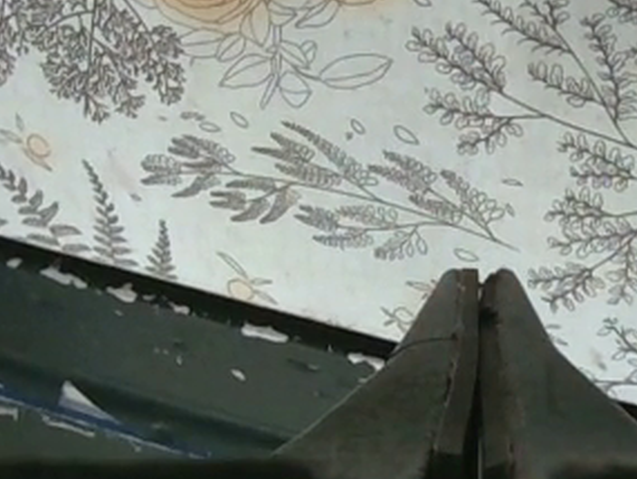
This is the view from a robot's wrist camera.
From the camera's viewpoint, is pixel (235, 128) closer in than pixel (21, 175)?
Yes.
How far does the camera sit from pixel (486, 395)? (Unit: inches)
3.6
Is pixel (562, 247) nearer the camera than pixel (10, 424), or is it the reverse?
pixel (562, 247)
From where the camera sits, does pixel (358, 126) lie nearer than pixel (14, 444)?
Yes.
Q: distance between pixel (486, 395) and pixel (21, 175)? (Unit: inches)
9.7
How far would I have to move to get from pixel (10, 424) to pixel (235, 128) in a straight line? (Unit: inches)
6.9
What distance is there between pixel (14, 444) and pixel (562, 247)? (Unit: inches)
9.3
